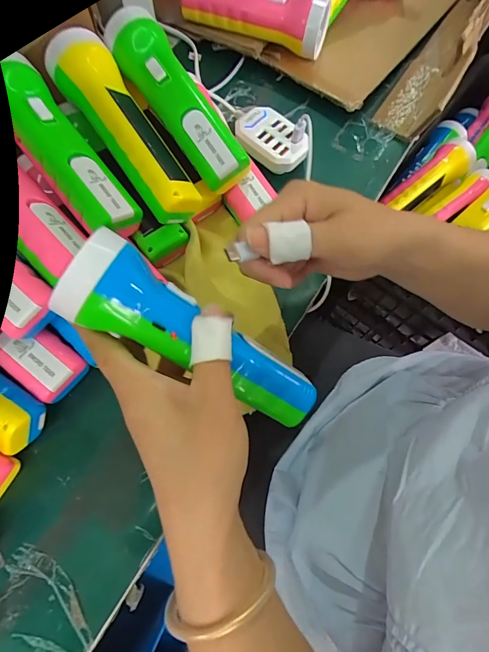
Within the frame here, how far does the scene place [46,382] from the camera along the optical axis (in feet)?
0.844

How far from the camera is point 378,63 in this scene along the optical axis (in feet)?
1.626

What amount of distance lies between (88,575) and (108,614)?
28 millimetres

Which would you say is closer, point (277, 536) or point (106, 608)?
point (106, 608)

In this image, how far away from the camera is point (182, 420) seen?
171 mm

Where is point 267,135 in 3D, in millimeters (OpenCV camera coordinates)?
(23, -192, 355)

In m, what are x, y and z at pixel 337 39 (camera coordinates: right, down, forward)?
(0.116, -0.358, 0.442)

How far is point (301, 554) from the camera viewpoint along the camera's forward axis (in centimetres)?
32.6

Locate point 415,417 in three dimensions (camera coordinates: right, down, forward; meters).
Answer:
(0.172, 0.092, 0.356)

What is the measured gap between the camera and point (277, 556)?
353mm

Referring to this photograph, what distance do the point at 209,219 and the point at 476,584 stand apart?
323mm

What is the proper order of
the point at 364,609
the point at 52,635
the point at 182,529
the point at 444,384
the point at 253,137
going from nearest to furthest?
the point at 182,529
the point at 52,635
the point at 364,609
the point at 253,137
the point at 444,384

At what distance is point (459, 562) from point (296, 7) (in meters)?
0.506

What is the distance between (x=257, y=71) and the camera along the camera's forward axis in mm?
413

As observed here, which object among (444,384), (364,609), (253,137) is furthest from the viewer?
(444,384)

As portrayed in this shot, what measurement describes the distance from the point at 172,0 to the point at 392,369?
49.5 cm

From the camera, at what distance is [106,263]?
187 millimetres

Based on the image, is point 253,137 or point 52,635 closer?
point 52,635

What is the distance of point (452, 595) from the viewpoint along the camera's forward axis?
183 mm

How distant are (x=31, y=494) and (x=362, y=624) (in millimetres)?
274

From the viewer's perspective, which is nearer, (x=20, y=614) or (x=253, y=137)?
(x=20, y=614)

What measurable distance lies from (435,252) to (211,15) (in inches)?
14.67

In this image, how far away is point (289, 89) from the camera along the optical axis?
40.8 cm
